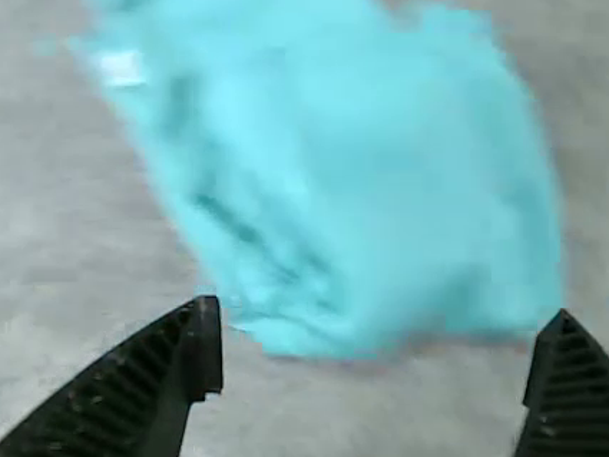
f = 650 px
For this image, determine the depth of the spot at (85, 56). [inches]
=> 11.1 in
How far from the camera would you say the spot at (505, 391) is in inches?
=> 12.5 in
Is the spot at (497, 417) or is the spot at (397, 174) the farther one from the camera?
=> The spot at (497, 417)
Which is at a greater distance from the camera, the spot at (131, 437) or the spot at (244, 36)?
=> The spot at (244, 36)
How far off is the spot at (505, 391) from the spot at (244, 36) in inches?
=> 8.0 in
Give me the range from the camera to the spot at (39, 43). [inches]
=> 10.9 in
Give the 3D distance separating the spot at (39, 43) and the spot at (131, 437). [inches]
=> 9.3 in
